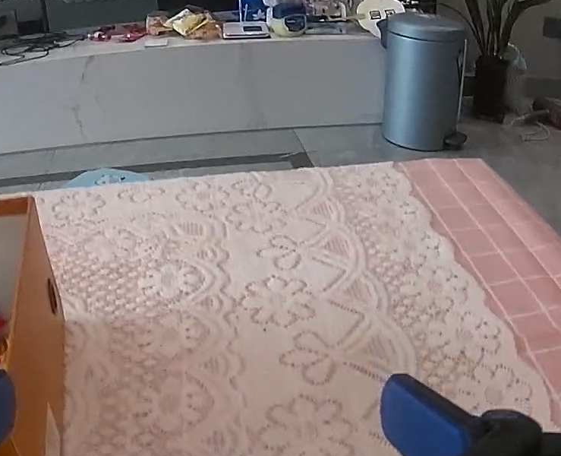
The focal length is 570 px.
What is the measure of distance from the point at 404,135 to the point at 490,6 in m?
0.633

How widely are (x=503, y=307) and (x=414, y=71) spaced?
1296 millimetres

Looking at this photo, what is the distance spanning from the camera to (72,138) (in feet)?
5.634

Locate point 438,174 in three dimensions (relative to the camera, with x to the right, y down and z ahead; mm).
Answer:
(190, -64, 661)

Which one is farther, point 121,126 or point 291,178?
point 121,126

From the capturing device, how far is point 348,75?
5.807 ft

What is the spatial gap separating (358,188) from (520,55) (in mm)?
1732

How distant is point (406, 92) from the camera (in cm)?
165.9

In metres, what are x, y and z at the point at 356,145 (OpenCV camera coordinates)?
(0.236, -0.252, 1.735)

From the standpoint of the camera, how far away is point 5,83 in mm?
1577

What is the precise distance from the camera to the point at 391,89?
170.8 cm

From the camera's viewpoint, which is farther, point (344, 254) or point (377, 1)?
point (377, 1)

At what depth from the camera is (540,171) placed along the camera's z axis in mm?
1625

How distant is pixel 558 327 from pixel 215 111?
1475mm

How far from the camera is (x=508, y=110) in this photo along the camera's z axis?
201.3 centimetres

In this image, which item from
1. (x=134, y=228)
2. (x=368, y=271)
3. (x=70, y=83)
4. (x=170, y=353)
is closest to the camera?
(x=170, y=353)

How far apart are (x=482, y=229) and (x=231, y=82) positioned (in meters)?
1.298

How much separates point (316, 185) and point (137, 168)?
1076 millimetres

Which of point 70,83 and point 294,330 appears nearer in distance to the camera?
point 294,330

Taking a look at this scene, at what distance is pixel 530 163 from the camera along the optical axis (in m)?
1.663

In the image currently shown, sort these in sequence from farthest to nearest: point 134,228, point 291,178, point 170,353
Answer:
point 291,178, point 134,228, point 170,353

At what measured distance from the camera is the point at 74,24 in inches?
70.83

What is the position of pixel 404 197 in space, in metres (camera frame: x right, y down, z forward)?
(0.136, -0.033, 0.608)
